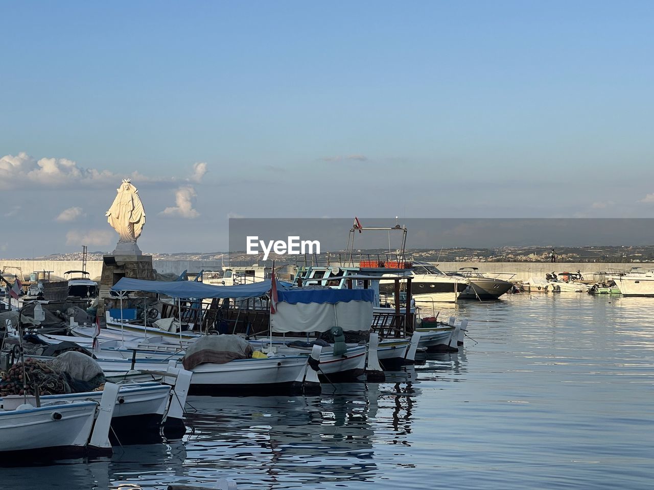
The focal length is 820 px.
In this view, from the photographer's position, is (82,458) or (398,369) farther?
(398,369)

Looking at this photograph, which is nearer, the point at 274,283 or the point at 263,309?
the point at 274,283

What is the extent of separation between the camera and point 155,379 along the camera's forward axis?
1820cm

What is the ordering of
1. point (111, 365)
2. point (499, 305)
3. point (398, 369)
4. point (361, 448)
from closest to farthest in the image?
point (361, 448)
point (111, 365)
point (398, 369)
point (499, 305)

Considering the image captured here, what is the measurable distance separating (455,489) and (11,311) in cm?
2490

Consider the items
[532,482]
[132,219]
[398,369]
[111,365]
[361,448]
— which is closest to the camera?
[532,482]

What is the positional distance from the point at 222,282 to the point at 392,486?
6212cm

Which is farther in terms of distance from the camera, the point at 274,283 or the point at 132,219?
the point at 132,219

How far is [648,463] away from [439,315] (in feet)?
140

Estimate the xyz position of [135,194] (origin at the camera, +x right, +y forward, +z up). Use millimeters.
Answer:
(-8396, 35938, 2225)

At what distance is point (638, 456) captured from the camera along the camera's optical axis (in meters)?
15.2

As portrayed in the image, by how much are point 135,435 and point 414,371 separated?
15.1 meters

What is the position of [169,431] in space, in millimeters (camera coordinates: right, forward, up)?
(-3236, 16859, -3834)

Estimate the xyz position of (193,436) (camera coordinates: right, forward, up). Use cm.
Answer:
(-274, 1688, -393)

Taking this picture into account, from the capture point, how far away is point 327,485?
1301 cm

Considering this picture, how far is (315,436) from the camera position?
17.2 m

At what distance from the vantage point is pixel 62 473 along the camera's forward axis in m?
13.4

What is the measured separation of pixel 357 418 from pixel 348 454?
4080 millimetres

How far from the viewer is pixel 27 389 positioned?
15047 mm

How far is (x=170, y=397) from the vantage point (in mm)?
16875

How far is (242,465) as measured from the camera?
14.3m

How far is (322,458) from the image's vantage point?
15.1 m

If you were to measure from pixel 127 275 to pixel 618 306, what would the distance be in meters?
48.3
